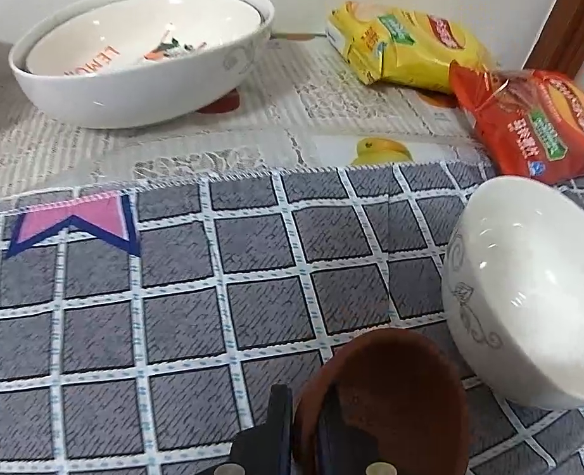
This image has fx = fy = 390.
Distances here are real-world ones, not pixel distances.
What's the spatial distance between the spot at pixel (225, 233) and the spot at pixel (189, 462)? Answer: 11.4 centimeters.
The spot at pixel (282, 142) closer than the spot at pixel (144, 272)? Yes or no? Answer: No.
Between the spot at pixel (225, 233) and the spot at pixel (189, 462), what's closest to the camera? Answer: The spot at pixel (189, 462).
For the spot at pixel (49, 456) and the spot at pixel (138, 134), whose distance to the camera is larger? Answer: The spot at pixel (138, 134).
